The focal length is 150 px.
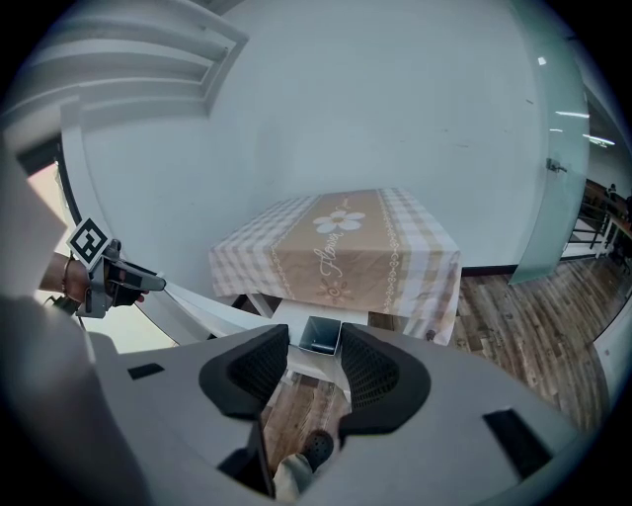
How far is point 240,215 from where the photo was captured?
3.896ft

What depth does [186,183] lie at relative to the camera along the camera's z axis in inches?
29.48

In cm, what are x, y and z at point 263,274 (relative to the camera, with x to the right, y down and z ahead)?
(-17.8, 7.9, 49.1)

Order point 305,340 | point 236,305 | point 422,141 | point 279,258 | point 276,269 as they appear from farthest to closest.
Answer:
point 236,305, point 422,141, point 276,269, point 279,258, point 305,340

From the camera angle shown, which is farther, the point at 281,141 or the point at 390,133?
the point at 281,141

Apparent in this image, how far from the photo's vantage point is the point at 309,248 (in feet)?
1.224

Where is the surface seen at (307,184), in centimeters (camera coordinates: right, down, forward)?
(-5.0, -44.3, 93.6)

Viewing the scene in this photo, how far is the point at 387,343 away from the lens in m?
0.072

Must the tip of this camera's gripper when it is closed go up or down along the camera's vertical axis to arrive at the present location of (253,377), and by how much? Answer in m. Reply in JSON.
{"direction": "down", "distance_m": 0.017}

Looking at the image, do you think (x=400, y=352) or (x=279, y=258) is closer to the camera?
(x=400, y=352)

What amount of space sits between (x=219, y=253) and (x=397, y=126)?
1.069 metres

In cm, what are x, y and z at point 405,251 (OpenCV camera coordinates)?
(19.2, 0.1, 28.9)

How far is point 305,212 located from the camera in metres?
0.622

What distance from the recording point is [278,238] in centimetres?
46.0

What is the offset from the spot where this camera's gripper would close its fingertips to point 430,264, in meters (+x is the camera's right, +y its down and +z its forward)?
(0.260, -0.024, 0.173)

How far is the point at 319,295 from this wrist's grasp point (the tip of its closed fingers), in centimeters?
36.2

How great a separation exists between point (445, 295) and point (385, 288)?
6.17 inches

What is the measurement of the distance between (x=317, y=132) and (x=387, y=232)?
776 mm

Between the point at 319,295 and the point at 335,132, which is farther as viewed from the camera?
the point at 335,132

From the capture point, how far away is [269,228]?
0.554 meters

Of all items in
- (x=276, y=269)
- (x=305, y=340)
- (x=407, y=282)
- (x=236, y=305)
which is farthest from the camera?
(x=236, y=305)

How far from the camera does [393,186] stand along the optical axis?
2.584 ft

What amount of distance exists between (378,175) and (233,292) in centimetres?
98.7

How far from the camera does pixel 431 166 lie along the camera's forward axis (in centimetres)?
65.7

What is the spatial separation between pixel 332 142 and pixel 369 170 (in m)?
0.274

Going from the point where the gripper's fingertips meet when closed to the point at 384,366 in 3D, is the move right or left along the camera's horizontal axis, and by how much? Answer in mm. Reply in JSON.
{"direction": "right", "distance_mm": 42}
